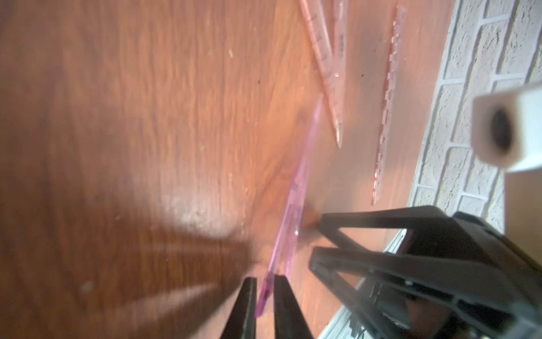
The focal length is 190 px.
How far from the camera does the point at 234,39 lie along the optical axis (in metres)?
0.07

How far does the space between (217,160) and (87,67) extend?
0.143 feet

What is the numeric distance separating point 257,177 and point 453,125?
0.61 meters

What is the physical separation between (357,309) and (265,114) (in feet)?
0.41

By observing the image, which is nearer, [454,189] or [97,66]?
[97,66]

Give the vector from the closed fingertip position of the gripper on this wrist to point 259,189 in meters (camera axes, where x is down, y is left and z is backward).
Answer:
(-0.042, 0.004, -0.002)

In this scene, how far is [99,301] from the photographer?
0.06 m

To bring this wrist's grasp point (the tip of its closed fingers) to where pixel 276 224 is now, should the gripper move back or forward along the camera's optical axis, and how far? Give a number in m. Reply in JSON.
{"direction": "forward", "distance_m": 0.018}

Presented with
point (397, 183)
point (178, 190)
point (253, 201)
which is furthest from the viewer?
point (397, 183)

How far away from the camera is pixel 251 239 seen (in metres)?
0.10

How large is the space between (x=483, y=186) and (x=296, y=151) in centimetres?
60.3

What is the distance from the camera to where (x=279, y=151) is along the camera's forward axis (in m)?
0.10

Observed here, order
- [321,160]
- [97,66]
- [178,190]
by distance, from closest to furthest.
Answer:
1. [97,66]
2. [178,190]
3. [321,160]

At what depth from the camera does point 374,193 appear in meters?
0.25

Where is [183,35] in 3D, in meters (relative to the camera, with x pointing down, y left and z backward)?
(-0.041, 0.027, -0.061)

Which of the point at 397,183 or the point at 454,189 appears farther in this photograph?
the point at 454,189

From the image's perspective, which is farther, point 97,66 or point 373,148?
point 373,148

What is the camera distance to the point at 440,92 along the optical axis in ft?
1.58

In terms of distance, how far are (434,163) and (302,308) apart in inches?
21.89

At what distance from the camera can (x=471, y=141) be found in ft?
1.50

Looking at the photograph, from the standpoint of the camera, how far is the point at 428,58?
0.33 meters

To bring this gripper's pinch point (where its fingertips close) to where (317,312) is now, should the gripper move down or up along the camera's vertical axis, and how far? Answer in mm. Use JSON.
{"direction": "down", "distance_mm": 78}

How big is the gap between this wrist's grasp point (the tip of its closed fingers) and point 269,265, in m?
0.02

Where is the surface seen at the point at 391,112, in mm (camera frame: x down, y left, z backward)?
(-70, -153, -233)

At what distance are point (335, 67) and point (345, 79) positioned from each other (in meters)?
0.02

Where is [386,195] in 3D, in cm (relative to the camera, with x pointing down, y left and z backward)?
(3.3, -18.7, -29.9)

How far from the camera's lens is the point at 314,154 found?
5.00 inches
